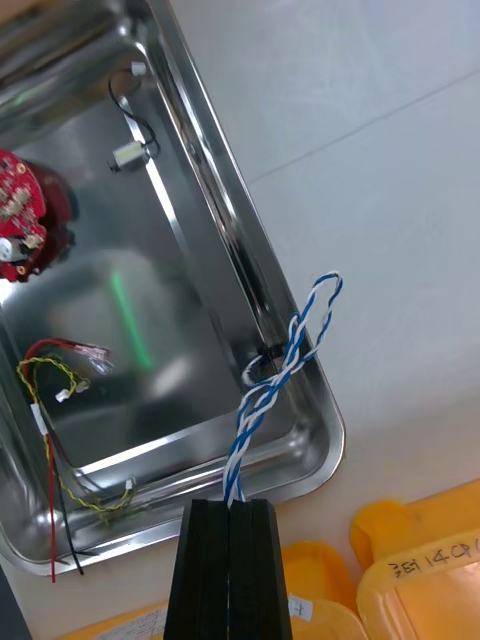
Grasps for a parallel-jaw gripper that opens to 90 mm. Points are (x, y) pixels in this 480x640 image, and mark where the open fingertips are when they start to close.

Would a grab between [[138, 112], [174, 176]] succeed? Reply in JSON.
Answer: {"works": false, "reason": "slips"}

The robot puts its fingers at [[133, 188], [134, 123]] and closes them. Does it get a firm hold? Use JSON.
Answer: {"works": true}

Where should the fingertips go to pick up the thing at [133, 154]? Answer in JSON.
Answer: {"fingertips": [[123, 136], [144, 177]]}

